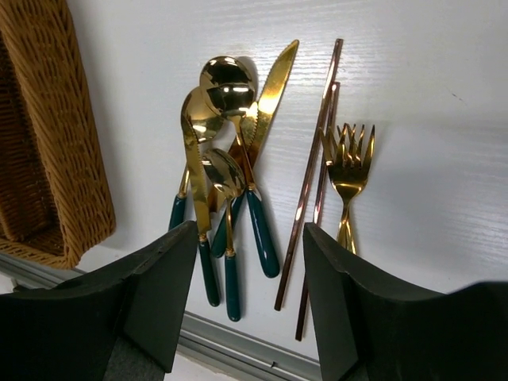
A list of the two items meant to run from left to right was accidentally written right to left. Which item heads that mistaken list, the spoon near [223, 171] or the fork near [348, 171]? the fork
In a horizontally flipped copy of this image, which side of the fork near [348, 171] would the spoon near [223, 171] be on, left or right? right
